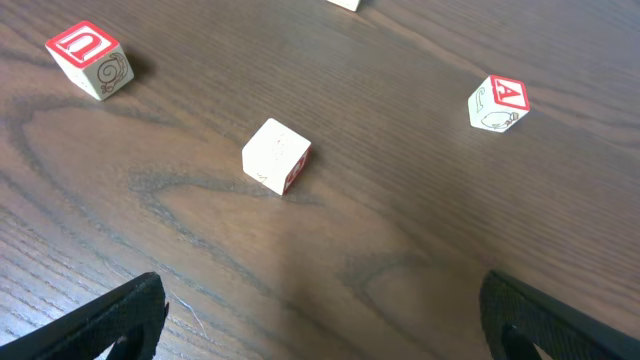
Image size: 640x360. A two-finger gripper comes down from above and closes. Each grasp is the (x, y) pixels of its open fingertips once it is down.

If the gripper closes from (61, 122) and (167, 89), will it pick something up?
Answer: No

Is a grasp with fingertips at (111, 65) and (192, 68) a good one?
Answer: No

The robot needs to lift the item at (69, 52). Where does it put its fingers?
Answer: [[45, 87], [147, 55]]

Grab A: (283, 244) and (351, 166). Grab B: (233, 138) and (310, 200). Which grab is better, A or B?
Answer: B

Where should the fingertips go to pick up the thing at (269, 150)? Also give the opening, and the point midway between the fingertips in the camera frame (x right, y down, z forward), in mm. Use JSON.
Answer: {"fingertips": [[242, 143], [310, 187]], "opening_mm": 53, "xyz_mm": [-27, -9, 209]}

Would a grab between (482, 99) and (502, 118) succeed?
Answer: No

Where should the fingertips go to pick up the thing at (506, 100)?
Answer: [[450, 98], [531, 120]]

